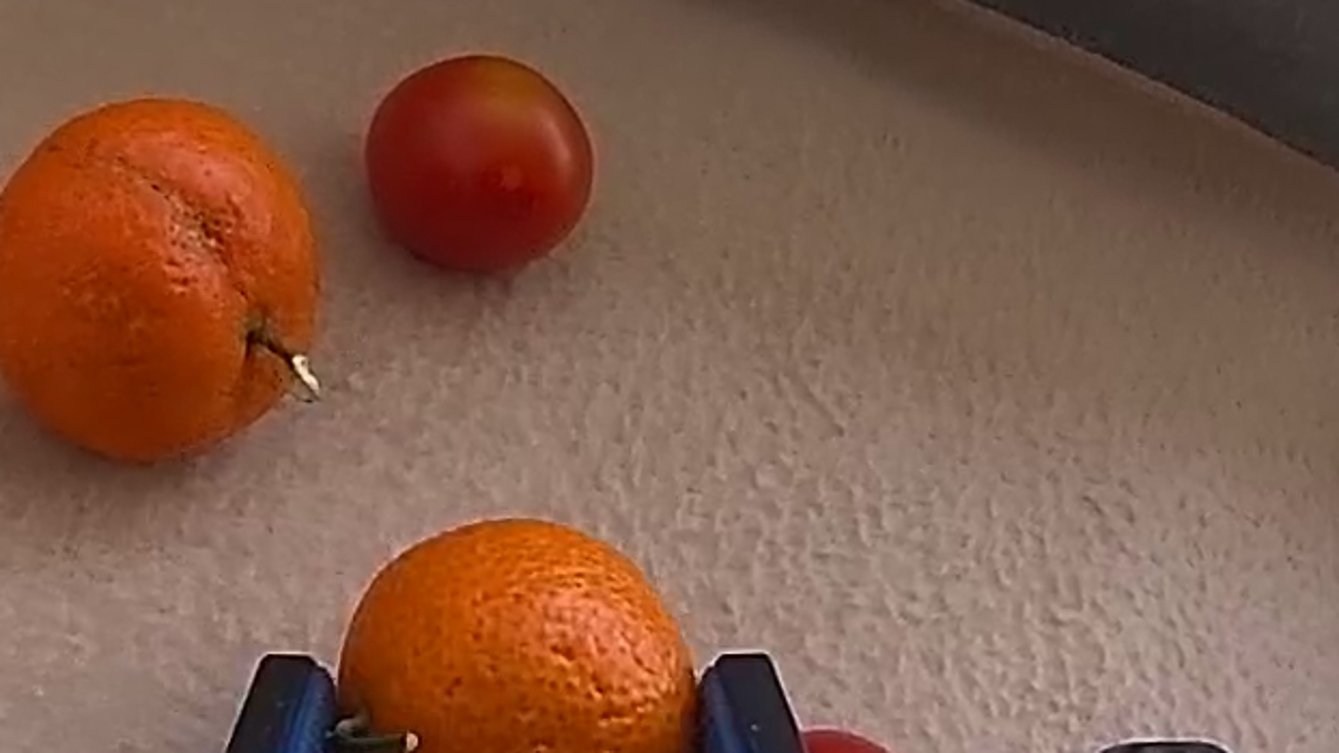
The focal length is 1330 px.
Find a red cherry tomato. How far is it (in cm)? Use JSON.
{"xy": [476, 151], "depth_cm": 17.5}
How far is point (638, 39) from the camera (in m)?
0.239
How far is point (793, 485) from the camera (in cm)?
18.6
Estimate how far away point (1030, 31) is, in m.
0.274
